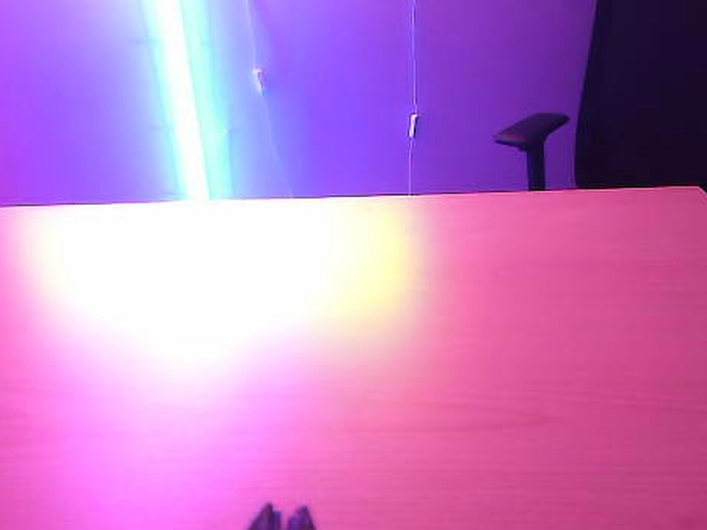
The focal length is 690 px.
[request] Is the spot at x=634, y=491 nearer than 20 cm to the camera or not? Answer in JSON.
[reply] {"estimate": false}
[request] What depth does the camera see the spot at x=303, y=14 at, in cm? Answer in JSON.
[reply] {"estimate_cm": 180.8}
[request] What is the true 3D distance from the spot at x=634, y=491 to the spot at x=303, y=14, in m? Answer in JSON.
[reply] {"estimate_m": 1.682}
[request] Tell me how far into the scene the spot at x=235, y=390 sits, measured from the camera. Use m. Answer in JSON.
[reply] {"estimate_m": 0.428}
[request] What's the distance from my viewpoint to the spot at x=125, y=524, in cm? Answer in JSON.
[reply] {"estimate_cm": 33.1}
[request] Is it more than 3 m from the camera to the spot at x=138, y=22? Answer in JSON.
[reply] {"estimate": false}
